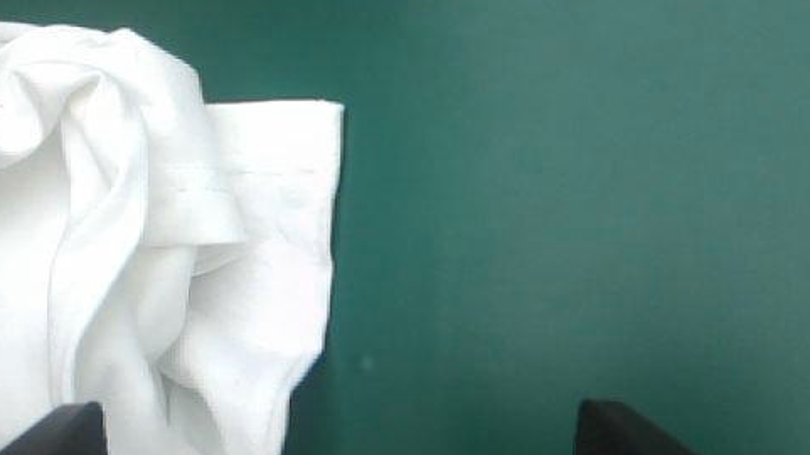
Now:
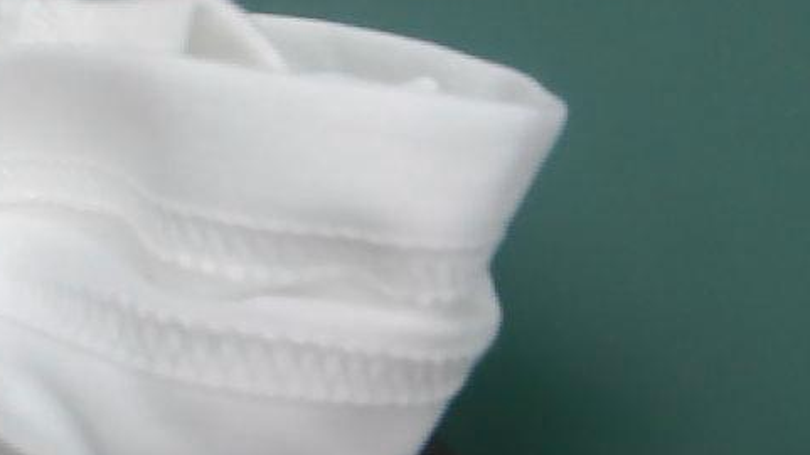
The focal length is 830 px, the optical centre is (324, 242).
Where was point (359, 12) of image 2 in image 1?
out of view
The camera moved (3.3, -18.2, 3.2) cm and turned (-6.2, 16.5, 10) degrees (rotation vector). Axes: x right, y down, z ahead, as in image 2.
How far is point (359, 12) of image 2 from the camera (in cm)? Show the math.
Same point in image 1: out of view, so can't triangulate
Depth ≈ 18.3 cm
